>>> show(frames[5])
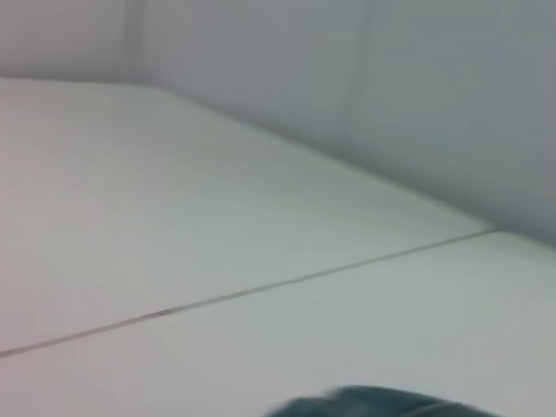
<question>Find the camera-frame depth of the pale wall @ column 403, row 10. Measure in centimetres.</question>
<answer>89.0</answer>
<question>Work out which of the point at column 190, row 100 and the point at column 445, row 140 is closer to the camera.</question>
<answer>point at column 445, row 140</answer>
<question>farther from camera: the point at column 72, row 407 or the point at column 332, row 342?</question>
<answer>point at column 332, row 342</answer>
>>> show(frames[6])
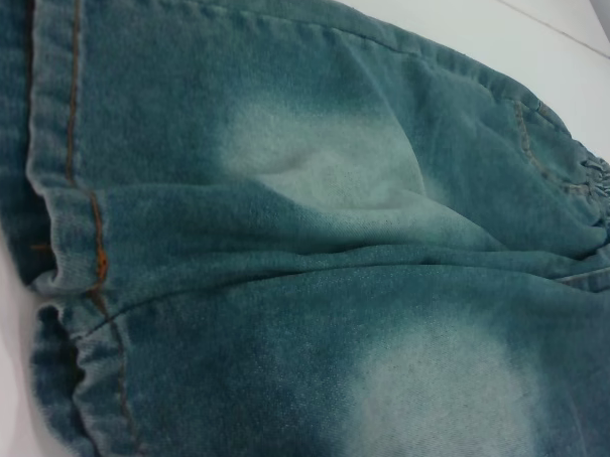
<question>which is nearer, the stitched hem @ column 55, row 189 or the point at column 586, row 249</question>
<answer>stitched hem @ column 55, row 189</answer>
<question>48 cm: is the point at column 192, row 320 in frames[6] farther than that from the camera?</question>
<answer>no</answer>
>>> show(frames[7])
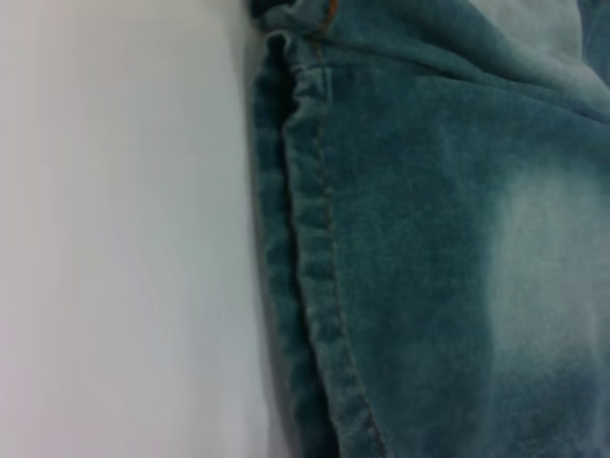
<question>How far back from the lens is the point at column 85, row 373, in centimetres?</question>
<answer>14.7</answer>
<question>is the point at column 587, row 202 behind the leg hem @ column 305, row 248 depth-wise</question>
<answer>yes</answer>
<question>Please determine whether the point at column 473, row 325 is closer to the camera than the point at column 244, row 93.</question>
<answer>no</answer>
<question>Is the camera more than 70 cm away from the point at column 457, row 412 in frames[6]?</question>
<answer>no</answer>
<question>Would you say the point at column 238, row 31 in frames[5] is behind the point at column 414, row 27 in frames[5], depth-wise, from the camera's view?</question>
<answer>yes</answer>
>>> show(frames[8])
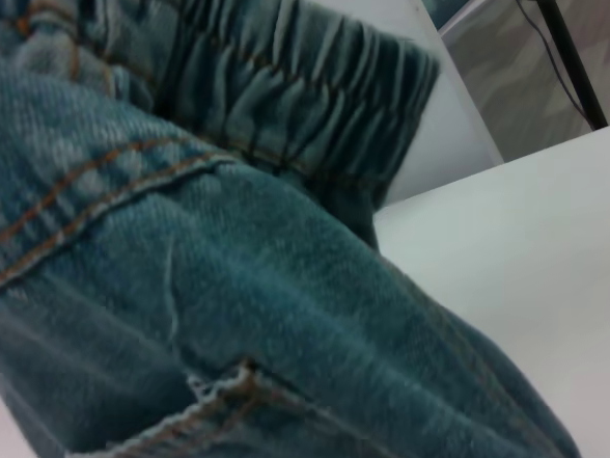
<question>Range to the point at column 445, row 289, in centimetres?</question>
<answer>46.4</answer>
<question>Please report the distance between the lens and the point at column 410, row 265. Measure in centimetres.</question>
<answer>53.2</answer>
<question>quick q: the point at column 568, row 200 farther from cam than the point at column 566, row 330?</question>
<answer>yes</answer>
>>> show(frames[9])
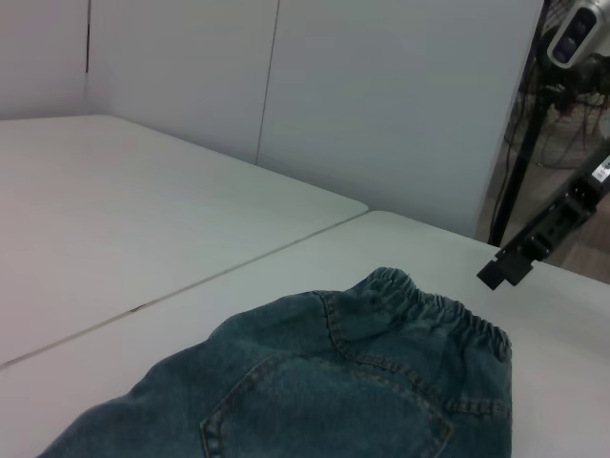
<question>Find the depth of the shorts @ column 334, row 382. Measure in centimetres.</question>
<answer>39.9</answer>
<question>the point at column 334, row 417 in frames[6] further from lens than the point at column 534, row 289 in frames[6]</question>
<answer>no</answer>
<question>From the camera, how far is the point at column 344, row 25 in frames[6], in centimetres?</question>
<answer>36.0</answer>
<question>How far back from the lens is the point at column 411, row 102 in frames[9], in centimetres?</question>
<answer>84.8</answer>
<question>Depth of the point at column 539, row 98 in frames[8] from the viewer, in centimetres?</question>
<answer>233.2</answer>
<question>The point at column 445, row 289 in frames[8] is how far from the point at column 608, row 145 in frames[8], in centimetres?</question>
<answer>18.8</answer>
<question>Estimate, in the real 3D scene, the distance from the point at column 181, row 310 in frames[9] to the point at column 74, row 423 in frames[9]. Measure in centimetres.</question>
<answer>16.6</answer>
